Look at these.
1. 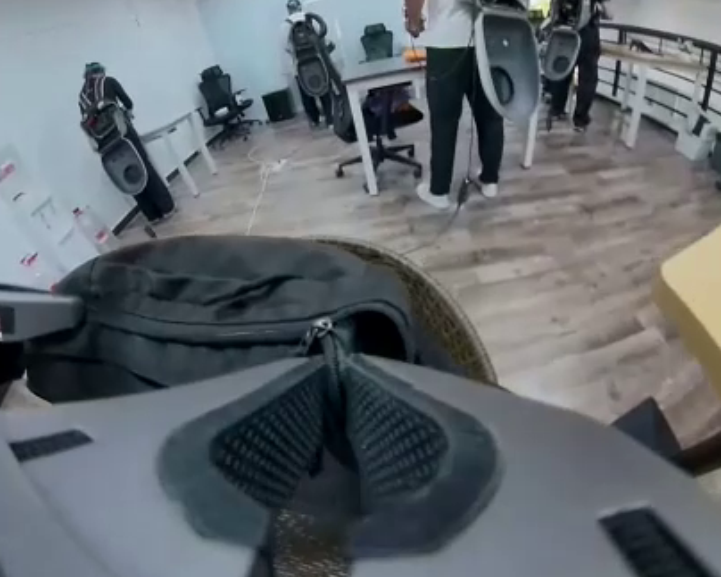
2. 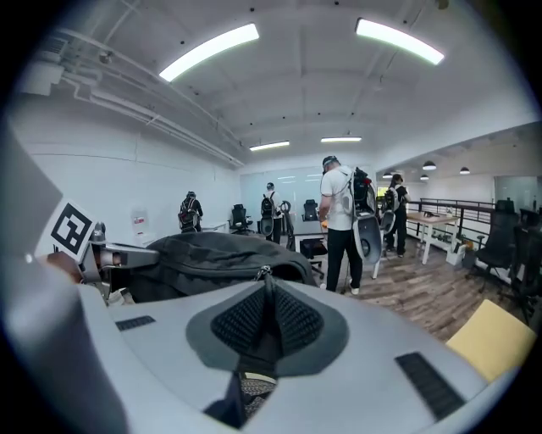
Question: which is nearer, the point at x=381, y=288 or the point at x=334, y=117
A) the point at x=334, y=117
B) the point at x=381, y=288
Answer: B

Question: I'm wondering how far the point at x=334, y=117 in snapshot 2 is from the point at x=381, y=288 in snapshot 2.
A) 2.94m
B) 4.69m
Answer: B

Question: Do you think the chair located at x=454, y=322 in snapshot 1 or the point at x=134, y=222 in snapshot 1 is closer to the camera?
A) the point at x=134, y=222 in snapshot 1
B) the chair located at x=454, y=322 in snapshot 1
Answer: B

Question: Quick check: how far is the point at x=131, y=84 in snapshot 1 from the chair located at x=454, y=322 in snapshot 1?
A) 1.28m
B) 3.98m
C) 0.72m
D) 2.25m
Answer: B

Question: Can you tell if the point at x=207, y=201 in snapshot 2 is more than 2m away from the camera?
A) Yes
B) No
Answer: A

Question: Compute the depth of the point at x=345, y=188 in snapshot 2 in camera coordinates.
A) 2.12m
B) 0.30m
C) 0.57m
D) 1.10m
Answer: D

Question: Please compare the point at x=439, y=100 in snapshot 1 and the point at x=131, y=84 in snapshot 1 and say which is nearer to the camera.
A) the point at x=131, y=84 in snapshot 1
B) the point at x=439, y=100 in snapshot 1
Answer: B

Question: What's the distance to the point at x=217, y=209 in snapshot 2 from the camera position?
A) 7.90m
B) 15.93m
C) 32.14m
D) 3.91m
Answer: D

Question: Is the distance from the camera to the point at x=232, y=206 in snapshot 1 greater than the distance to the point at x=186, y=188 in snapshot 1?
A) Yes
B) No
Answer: B

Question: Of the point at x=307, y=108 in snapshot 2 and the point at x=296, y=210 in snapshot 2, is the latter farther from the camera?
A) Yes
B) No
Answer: A

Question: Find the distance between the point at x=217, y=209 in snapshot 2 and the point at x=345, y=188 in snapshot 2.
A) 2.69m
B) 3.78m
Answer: B

